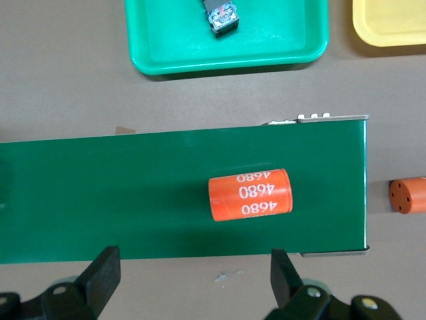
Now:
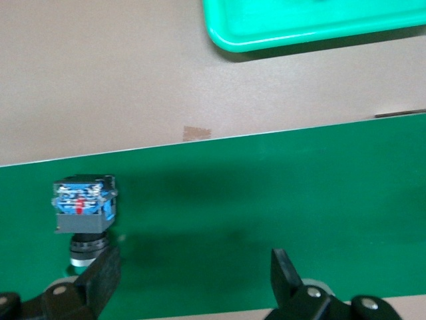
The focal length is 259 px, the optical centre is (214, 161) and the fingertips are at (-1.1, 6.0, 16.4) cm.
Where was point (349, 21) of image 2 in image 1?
[235, 57]
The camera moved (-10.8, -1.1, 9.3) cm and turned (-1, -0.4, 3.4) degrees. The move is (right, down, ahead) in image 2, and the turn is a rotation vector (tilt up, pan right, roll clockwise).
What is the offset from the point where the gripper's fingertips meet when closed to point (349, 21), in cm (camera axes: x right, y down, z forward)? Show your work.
In image 1: (235, 57)
Lens distortion: small
Without the rotation = (235, 57) rotated by (1, 0.4, -3.4) degrees = (231, 51)
Shift in x = 231 − 349 = -118 px
Pixels from centre = 231 − 214 = 17 px
Depth = (focal length × move right − pixels from centre × move ahead) ÷ shift = (259 × (-10.8) − 17 × 9.3) ÷ (-118) = (-2797.2 − 158.1) ÷ (-118) = -2955.3 ÷ (-118) = 25.0 cm
Right of the camera ≈ 13.2 cm
Down from the camera ≈ -13.7 cm
Offset = (right, down, depth) − fingertips = (13.2, -13.7, 25.0) − (-1.1, 6.0, 16.4) = (14.3, -19.7, 8.6) cm
Between the fingers? no
